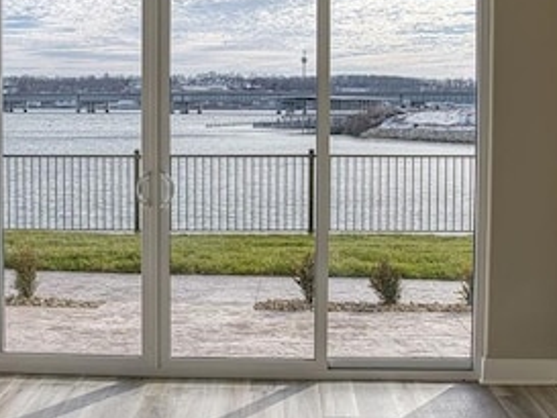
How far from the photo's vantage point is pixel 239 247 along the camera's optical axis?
4845 millimetres

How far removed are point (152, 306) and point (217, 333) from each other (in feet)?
1.19

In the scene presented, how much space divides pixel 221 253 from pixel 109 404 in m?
0.97

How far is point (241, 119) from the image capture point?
15.6 ft

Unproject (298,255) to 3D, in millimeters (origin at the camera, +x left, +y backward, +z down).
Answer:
(-99, -4856, 236)

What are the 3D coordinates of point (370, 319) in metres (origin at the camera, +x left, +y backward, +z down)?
(-0.46, -4.97, 0.56)

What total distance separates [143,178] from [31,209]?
616 millimetres

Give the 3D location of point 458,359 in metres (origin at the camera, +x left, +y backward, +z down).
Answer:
(-0.90, -4.97, 0.76)

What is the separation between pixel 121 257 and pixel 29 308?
57cm

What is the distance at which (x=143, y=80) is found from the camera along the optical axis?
4.73 metres

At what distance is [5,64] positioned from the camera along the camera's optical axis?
475 centimetres

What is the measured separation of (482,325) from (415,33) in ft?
4.93

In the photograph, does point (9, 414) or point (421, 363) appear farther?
point (421, 363)

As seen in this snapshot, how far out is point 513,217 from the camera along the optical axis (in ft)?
15.8

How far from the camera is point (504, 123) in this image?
15.6ft

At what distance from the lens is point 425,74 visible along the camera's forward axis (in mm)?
4833

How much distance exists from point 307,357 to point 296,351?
6cm

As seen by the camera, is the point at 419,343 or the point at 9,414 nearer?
the point at 9,414

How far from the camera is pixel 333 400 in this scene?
178 inches

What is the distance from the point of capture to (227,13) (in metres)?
4.74
